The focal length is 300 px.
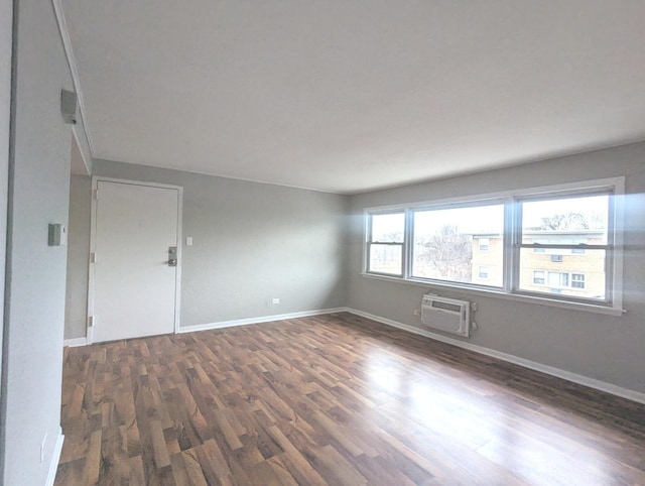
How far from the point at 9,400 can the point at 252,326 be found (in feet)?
12.8

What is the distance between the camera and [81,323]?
3.71m

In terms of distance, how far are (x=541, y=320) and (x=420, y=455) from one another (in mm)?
2281

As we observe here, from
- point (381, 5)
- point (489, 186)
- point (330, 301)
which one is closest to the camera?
point (381, 5)

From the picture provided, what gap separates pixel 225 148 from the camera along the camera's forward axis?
10.7 ft

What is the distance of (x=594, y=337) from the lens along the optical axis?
293 cm

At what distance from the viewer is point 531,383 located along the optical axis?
117 inches

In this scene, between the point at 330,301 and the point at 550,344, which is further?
the point at 330,301

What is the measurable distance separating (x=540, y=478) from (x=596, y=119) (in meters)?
2.50

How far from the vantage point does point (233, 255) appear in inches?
186

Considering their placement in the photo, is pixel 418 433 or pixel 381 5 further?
pixel 418 433

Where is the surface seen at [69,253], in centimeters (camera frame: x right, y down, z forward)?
(-303, 13, 362)

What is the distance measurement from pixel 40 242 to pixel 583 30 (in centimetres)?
259

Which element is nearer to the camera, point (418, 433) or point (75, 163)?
point (418, 433)

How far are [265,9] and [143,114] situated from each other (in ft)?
5.35

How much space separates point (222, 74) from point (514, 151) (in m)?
2.85

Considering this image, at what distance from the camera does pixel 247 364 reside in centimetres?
327

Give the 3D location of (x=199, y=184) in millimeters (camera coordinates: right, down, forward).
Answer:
(-1810, -864, 4430)

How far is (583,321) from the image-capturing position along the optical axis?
3.00 meters

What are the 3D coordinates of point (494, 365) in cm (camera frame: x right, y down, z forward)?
(193, 138, 340)

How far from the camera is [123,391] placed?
2.62 m

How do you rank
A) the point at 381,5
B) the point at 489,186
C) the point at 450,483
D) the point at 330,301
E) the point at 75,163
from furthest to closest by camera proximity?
the point at 330,301
the point at 489,186
the point at 75,163
the point at 450,483
the point at 381,5

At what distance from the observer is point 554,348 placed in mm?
3170
